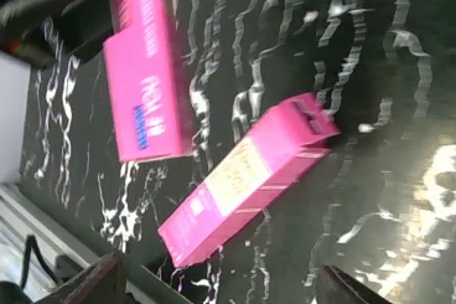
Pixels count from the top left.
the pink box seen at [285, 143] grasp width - 48 millimeters
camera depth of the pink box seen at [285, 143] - 321 millimeters
